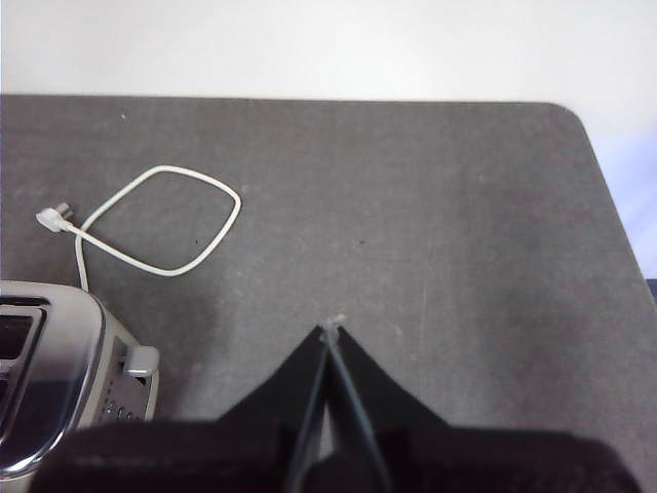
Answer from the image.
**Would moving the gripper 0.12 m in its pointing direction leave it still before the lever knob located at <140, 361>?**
yes

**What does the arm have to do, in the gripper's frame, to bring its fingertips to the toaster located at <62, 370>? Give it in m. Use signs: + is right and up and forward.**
[-0.209, -0.145, 0.182]

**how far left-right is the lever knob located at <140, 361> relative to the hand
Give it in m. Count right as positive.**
-0.171

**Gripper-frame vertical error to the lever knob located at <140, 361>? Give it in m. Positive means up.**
-0.169

